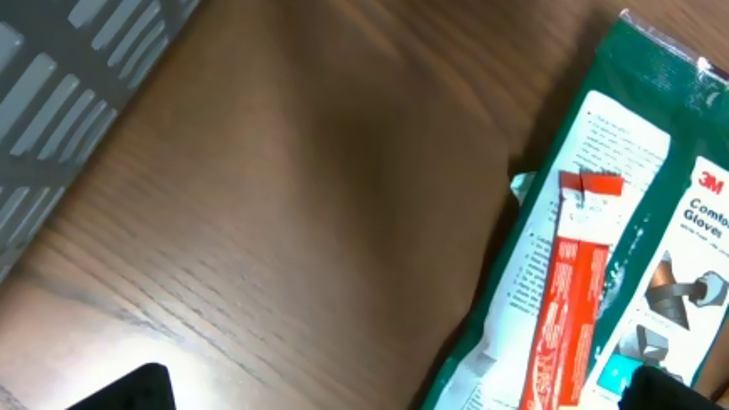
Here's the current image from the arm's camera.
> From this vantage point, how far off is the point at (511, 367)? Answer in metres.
0.267 m
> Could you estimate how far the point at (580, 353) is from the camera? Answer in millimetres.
265 mm
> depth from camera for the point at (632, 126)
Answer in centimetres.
26.6 cm
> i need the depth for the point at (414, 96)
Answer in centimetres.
29.3 cm
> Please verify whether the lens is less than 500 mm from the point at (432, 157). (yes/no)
yes
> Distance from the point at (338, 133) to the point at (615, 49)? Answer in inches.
5.8 in
